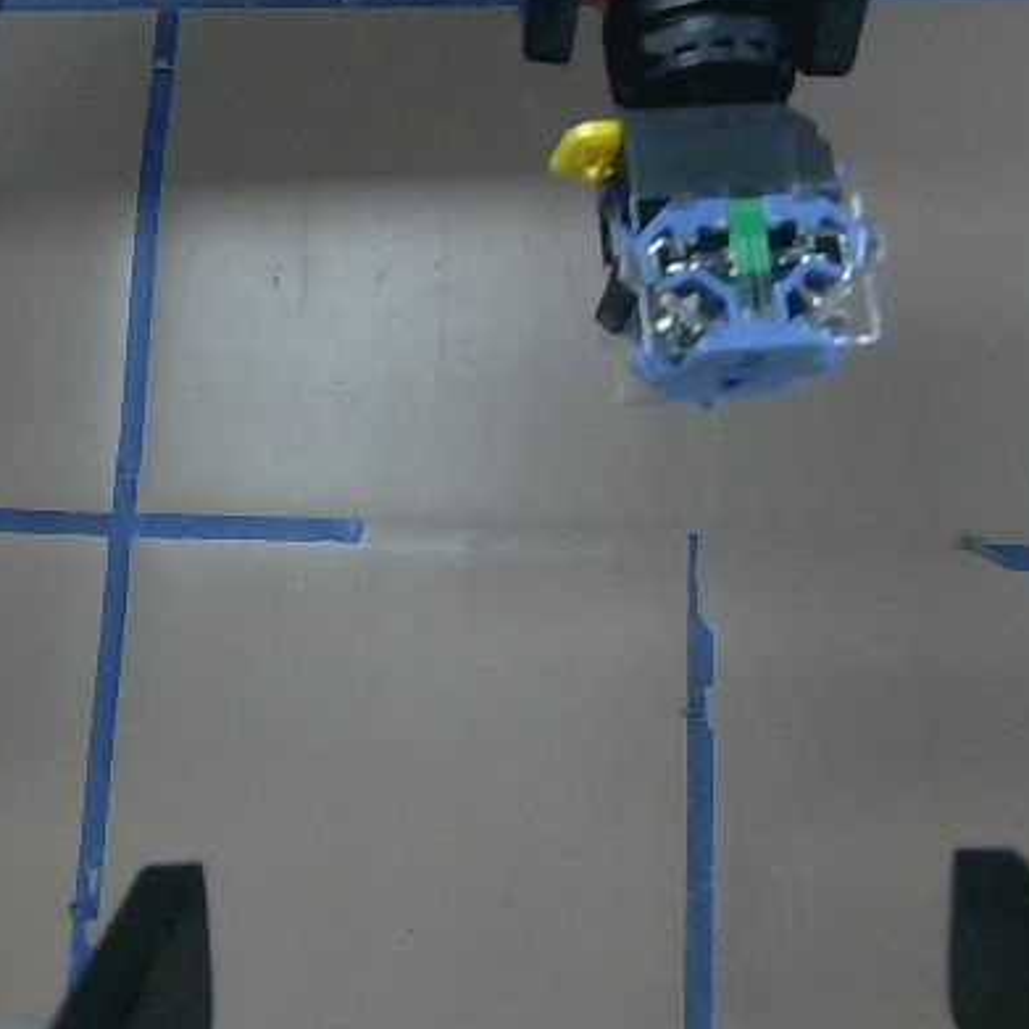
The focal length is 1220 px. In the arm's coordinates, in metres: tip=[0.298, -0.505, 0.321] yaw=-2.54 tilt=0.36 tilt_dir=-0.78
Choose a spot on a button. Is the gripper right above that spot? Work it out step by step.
Button: at (727, 238)
Spot straight below the gripper: (581, 791)
Gap right in the image ~ 0.037 m
Gap up in the image ~ 0.123 m
Image right, in the arm's axes = (cos(yaw), sin(yaw)) = (cos(-2.54), sin(-2.54)) = (-0.824, -0.566)
Image up, in the arm's axes = (-sin(yaw), cos(yaw)) = (0.566, -0.824)
Move = gap right * image right + gap up * image up = 0.037 * (-0.824, -0.566) + 0.123 * (0.566, -0.824) = (0.039, -0.122) m
Goal = tip + move = (0.298, -0.505) + (0.039, -0.122) = (0.337, -0.627) m
Distance to move = sqrt(0.039**2 + (-0.122)**2) = 0.128 m
Lined up (within 0.02 m)? 0.128 >= 0.02, so no
